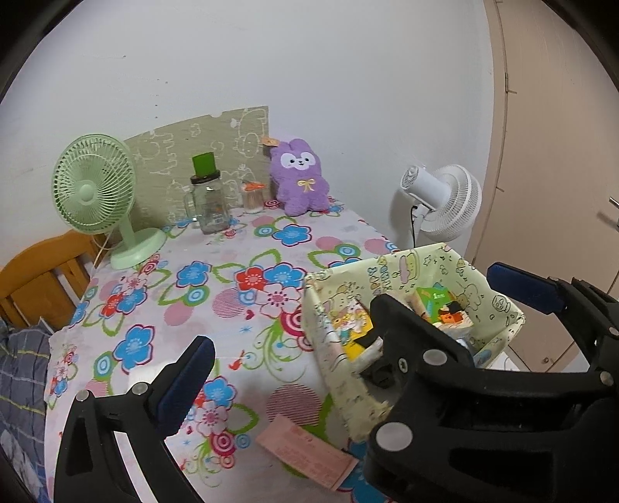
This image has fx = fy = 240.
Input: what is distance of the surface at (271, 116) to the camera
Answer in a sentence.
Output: I'd say 21.5in.
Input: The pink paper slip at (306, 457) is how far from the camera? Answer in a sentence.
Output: The pink paper slip at (306, 457) sits about 6.7in away.
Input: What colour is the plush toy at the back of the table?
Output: The plush toy is purple.
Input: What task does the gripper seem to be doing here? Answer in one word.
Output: Tidying
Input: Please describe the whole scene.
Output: A table with a flowery cloth stands against a pale wall, with a fan, a glass jar and a plush toy towards the back. A patterned fabric bin holding small packets sits on the table near dark gripper fingers. A second fan and a door are on the right, and part of a wooden chair is on the left.
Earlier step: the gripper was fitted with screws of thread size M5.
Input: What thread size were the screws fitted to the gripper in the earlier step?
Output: The screws had thread size M5.
